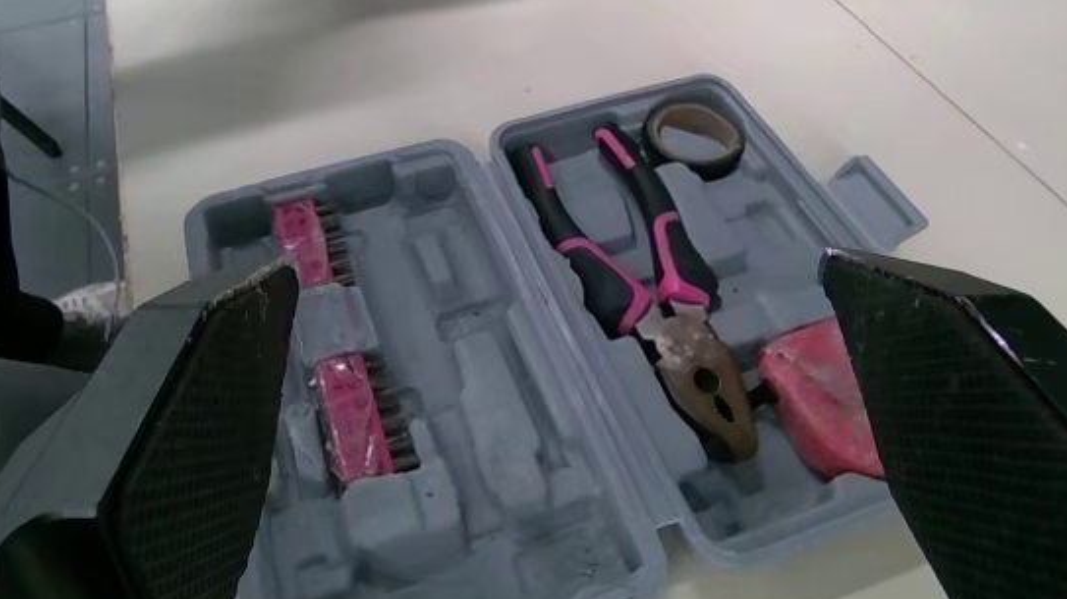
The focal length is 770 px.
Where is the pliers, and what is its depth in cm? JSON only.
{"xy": [698, 368], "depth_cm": 26.6}
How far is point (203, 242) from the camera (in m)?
0.307
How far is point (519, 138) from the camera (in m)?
0.344
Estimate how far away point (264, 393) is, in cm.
8.8
